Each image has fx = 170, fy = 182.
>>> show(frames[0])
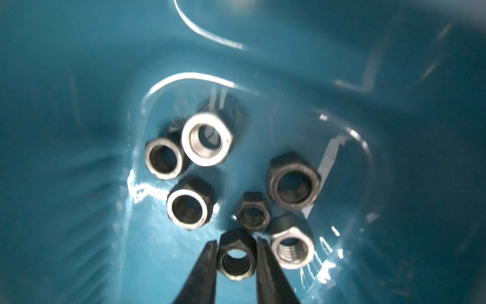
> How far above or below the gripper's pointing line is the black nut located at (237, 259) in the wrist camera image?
0.5 cm down.
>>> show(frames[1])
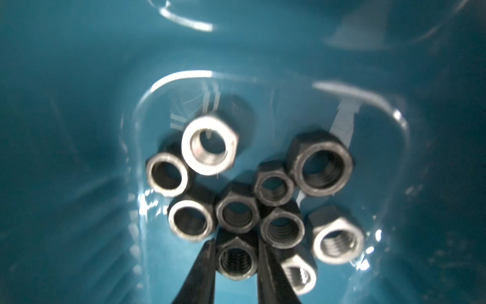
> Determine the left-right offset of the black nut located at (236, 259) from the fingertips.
0.2 cm left.
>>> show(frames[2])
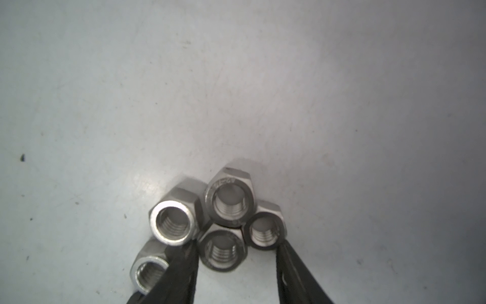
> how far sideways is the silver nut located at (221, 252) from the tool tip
1.0 cm left.
